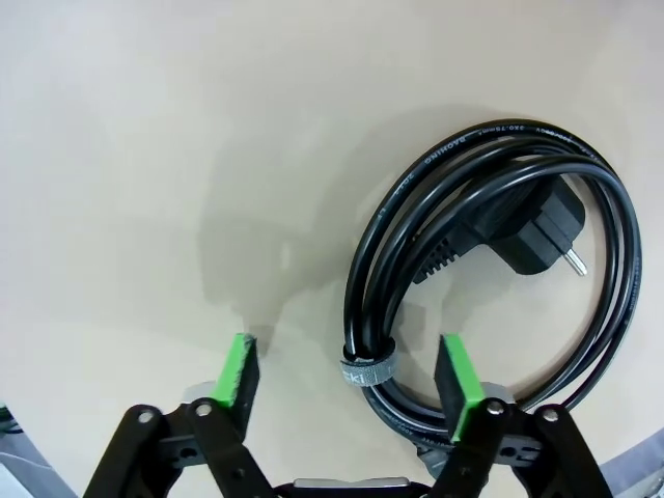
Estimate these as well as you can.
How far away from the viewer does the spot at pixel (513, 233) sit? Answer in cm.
Roughly 11.1 centimetres.
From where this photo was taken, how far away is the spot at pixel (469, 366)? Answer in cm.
Approximately 11.3 centimetres.
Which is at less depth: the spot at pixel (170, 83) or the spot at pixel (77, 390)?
The spot at pixel (170, 83), I think.
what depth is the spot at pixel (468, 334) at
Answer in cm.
Estimated at 15.6 centimetres.
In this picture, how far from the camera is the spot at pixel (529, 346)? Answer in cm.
Roughly 16.0 centimetres.
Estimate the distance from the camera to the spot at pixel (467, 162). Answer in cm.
Roughly 11.8 centimetres from the viewpoint.
